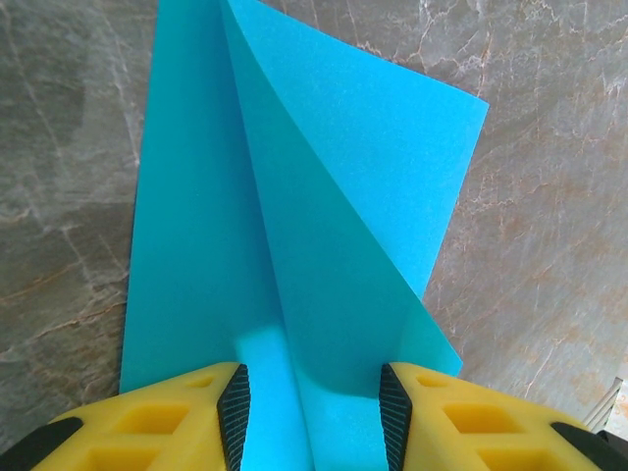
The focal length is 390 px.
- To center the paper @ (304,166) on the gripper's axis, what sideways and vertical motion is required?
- left: 0.2 cm / up: 5.0 cm
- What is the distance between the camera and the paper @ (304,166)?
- 8.2 cm
